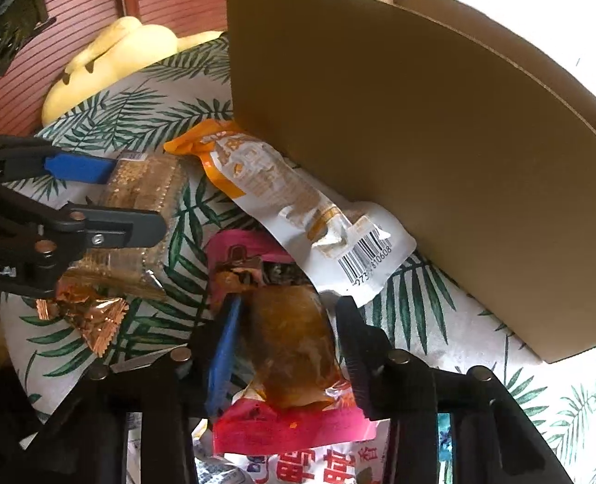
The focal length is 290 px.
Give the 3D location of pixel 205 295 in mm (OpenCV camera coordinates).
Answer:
(-48, 28, 141)

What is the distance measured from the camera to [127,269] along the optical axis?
0.404 ft

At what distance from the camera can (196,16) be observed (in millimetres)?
637

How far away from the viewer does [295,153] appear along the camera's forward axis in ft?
0.596

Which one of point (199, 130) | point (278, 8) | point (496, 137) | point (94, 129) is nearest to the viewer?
point (496, 137)

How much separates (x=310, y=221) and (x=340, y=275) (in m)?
0.029

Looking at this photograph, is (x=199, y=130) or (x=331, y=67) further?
(x=199, y=130)

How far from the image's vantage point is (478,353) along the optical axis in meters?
0.134

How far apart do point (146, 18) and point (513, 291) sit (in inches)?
36.54

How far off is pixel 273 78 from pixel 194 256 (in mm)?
112

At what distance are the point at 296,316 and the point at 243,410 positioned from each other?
0.136 ft

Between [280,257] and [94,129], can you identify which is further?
[94,129]

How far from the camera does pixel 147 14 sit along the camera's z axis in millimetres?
514

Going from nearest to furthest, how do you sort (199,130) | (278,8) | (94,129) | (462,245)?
1. (278,8)
2. (462,245)
3. (199,130)
4. (94,129)

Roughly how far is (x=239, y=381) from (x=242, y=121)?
177 millimetres

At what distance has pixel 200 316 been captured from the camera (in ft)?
0.443

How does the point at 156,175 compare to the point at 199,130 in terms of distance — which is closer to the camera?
the point at 156,175

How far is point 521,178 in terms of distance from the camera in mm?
85

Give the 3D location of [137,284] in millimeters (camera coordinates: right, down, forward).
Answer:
(-81, 22, 127)

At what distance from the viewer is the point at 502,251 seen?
0.114m

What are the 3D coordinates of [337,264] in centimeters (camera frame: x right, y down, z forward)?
(1.8, 1.0, 12.9)

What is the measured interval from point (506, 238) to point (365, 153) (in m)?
0.084

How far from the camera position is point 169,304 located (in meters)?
0.136
